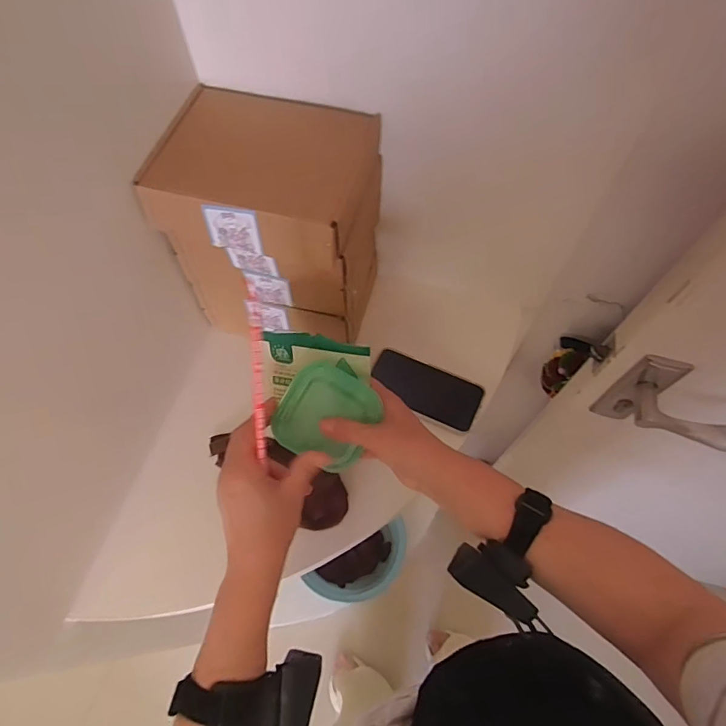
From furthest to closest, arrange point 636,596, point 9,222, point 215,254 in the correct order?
point 9,222
point 215,254
point 636,596

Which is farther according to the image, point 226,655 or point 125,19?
point 125,19

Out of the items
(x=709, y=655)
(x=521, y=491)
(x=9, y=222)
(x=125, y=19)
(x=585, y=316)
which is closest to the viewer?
(x=709, y=655)

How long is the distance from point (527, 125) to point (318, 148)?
26.3 centimetres

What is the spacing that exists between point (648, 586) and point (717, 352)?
35.7 cm

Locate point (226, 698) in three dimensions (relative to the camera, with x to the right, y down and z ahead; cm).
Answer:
(-9.8, 24.0, 33.8)

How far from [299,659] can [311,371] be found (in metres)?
0.239

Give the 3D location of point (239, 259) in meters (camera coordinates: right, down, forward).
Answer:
(-0.133, -0.112, 0.508)

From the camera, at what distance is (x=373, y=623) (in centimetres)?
132.3

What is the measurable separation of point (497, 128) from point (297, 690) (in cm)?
62.4

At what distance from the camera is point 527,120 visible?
55.4 cm

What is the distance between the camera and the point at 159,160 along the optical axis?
458 millimetres

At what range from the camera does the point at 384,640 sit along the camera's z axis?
1313mm

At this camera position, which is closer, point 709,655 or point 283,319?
point 709,655

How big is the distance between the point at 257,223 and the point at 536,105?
0.354 metres

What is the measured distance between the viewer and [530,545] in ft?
1.269

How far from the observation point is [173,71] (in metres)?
0.489

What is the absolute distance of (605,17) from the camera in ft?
1.499

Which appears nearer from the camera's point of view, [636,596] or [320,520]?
[636,596]

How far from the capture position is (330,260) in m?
0.448

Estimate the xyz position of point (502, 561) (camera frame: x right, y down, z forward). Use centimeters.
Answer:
(11.3, 16.0, 38.2)

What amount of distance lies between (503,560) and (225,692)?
229 millimetres

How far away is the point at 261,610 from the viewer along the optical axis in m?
0.368
